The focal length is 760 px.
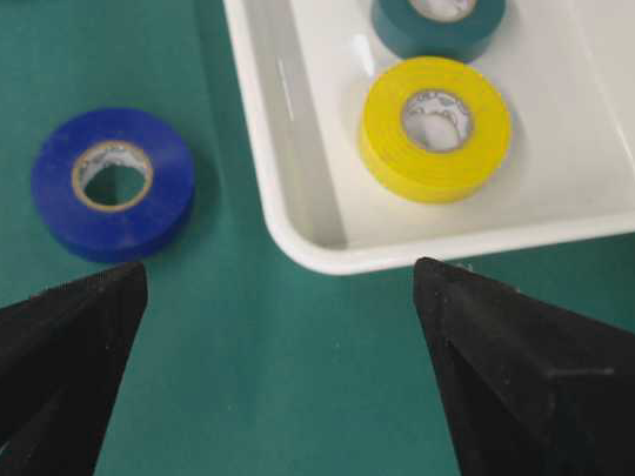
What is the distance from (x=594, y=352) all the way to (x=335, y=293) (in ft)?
0.865

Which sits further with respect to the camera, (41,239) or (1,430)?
(41,239)

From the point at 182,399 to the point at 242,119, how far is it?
0.147 m

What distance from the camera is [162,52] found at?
1.327ft

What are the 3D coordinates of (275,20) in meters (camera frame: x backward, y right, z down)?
(-0.418, -0.023, -0.118)

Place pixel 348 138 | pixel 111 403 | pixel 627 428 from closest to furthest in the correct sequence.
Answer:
pixel 627 428, pixel 111 403, pixel 348 138

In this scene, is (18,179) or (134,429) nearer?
(134,429)

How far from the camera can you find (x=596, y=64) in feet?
1.402

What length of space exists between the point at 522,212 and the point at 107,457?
0.229 metres

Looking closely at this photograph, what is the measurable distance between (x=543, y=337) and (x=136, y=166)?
0.969 ft

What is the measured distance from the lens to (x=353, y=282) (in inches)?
14.26

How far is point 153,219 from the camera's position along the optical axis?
348mm

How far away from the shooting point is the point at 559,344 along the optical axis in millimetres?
100

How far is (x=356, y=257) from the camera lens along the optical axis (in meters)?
0.324

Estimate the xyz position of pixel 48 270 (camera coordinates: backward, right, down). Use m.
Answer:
(-0.348, -0.124, 0.015)

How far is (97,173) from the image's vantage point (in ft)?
1.207

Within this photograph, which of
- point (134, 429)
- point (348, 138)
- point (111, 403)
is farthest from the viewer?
point (348, 138)

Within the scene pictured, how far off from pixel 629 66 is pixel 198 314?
26.1 cm

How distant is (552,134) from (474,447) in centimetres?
31.5

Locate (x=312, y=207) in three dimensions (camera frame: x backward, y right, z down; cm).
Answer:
(-37.5, -0.3, -1.5)

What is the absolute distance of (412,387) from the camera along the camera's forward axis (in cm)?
34.4

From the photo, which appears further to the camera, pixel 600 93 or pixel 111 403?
pixel 600 93

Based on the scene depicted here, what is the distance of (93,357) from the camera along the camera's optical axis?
127 mm
